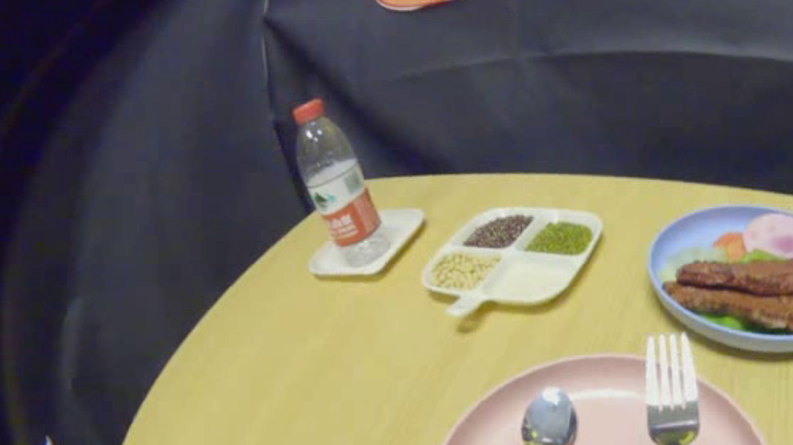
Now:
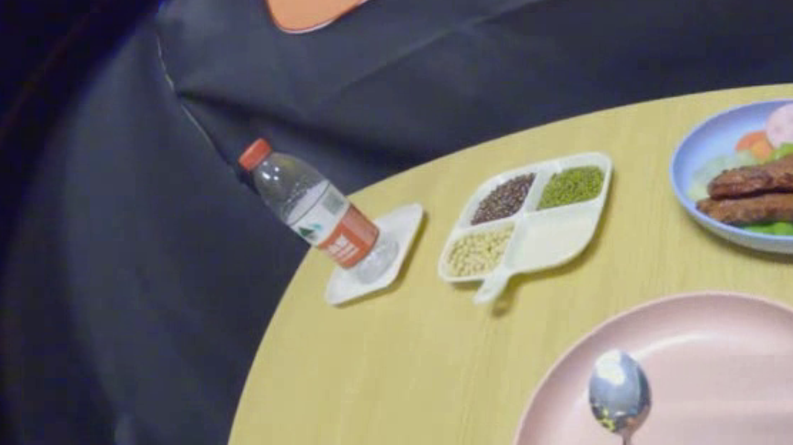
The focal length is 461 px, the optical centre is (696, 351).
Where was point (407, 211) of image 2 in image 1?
[409, 214]
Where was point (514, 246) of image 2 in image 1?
[495, 275]
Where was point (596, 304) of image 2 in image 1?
[551, 346]
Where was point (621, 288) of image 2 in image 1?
[576, 340]
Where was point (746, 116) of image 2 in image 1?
[732, 216]
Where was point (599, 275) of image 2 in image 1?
[562, 323]
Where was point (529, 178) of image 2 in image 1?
[527, 220]
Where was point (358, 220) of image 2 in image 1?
[366, 206]
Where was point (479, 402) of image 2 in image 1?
[420, 404]
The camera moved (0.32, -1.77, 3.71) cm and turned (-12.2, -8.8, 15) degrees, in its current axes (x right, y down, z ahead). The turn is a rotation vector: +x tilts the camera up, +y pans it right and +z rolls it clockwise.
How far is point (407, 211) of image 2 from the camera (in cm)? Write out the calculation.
Match in image 1: (409, 214)
Lens distortion: too large to triangulate
Depth ≈ 42.6 cm
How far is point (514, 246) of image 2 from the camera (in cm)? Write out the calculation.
Match in image 1: (495, 275)
Lens distortion: too large to triangulate
Depth ≈ 34.4 cm
